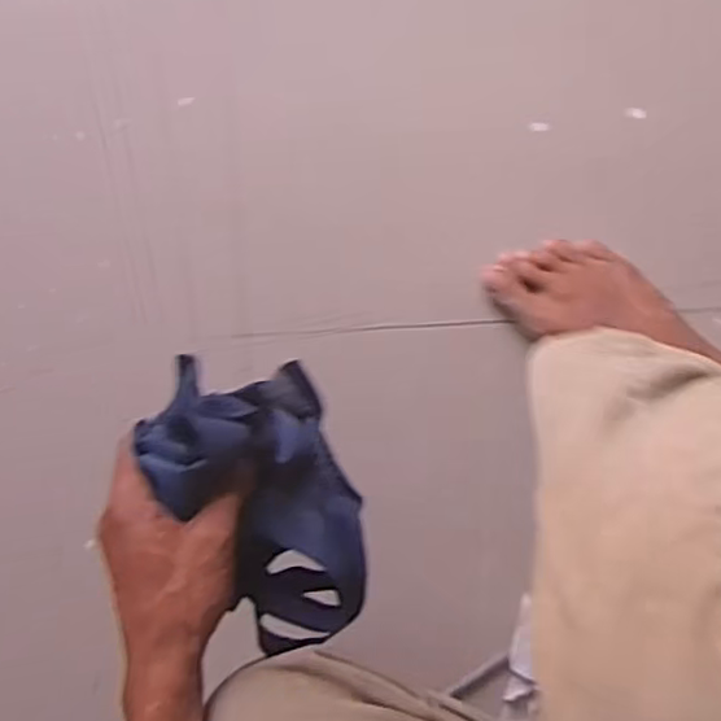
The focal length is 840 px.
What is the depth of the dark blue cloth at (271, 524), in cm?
51.9
